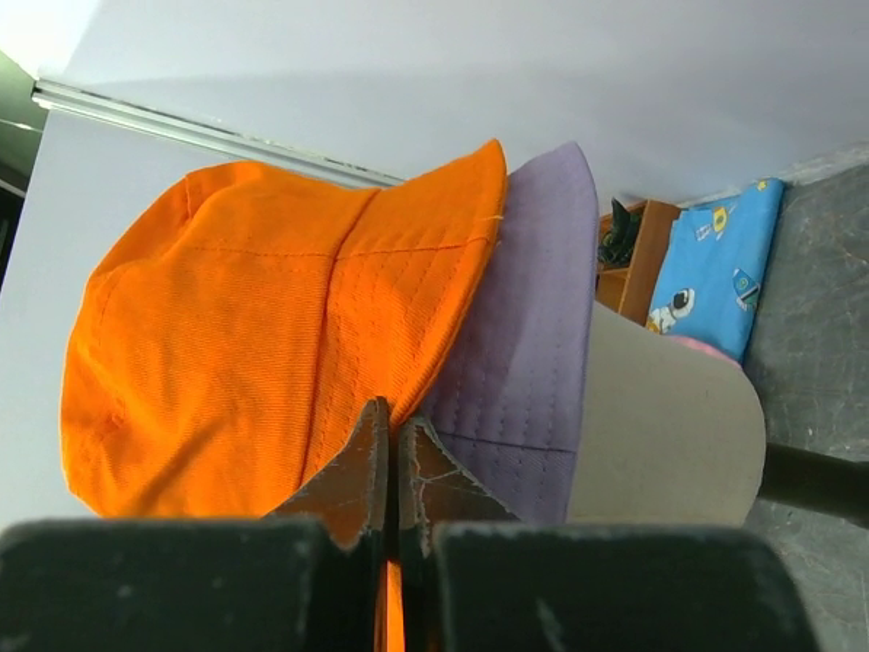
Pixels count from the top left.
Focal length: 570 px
The straight-line distance between the gripper tips and the fabric at (505, 400) is 2.9 cm.
